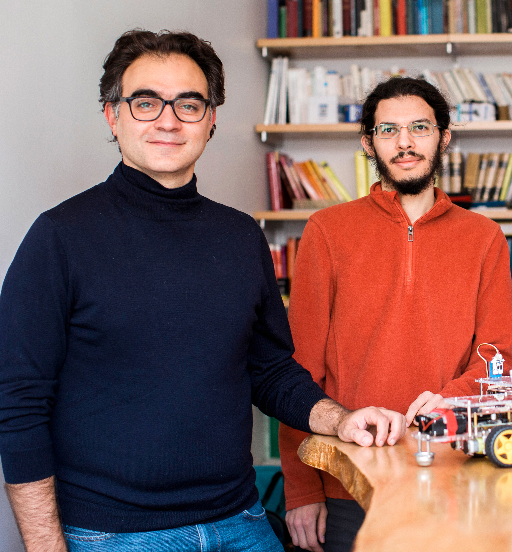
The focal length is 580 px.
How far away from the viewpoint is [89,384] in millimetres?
1098

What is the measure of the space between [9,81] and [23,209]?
0.27 m

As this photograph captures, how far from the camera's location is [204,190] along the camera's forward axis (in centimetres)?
232

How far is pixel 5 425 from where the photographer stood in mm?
1016

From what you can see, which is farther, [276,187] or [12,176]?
[276,187]

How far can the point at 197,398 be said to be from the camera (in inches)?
45.1

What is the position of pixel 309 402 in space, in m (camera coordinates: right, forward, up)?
(0.12, 1.29, -0.28)

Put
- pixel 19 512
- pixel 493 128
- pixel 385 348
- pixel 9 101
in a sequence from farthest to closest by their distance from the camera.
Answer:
pixel 493 128
pixel 385 348
pixel 9 101
pixel 19 512

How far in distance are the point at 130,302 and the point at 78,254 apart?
0.13m

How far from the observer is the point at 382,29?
317cm

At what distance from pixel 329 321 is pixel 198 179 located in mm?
950

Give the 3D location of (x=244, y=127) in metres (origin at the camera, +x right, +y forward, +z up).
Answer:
(-0.06, 2.92, 0.75)

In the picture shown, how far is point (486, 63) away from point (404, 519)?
127 inches

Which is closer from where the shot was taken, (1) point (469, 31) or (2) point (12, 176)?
(2) point (12, 176)

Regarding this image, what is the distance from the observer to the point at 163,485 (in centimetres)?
111

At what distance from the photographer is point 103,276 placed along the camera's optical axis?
44.1 inches

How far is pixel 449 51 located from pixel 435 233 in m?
1.91

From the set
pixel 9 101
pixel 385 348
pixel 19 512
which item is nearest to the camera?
pixel 19 512

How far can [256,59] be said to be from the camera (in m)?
3.14

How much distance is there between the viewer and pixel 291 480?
5.06ft

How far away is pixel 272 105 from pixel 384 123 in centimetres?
171

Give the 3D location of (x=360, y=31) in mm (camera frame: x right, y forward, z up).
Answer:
(575, 3189, 1351)

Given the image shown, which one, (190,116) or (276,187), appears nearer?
(190,116)
